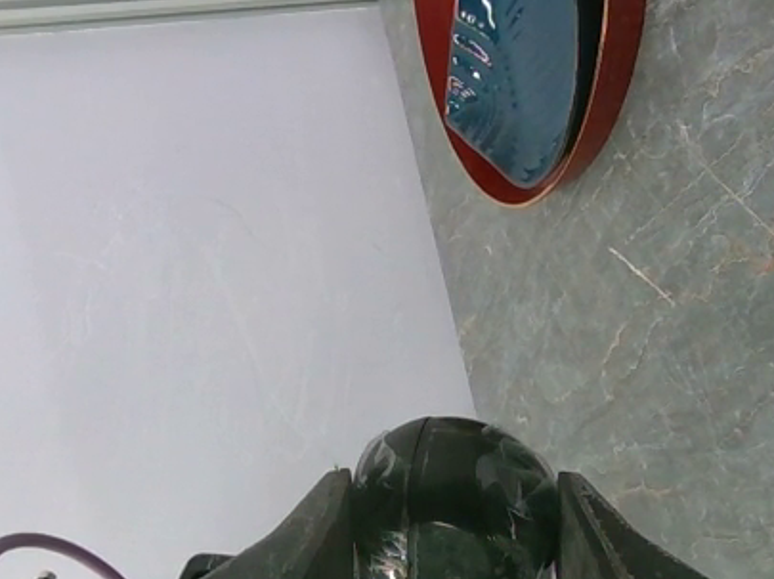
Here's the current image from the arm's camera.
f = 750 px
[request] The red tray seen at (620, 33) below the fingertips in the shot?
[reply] No.
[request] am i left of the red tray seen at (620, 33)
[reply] Yes
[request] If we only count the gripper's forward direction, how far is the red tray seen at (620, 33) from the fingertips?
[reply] About 28.4 centimeters.
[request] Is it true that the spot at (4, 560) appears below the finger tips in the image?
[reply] Yes.
